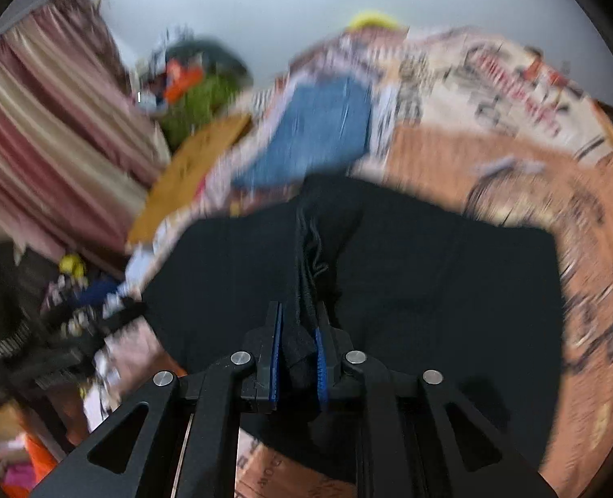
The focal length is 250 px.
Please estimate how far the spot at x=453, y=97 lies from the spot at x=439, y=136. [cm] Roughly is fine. 9 centimeters
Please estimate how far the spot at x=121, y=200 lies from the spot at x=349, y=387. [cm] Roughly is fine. 169 centimeters
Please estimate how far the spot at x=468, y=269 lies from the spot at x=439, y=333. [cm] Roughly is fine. 4 centimeters
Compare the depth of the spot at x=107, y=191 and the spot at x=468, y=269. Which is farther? the spot at x=107, y=191
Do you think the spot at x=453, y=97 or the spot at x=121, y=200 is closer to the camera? the spot at x=453, y=97
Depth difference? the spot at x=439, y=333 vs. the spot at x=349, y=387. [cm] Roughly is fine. 6 centimeters
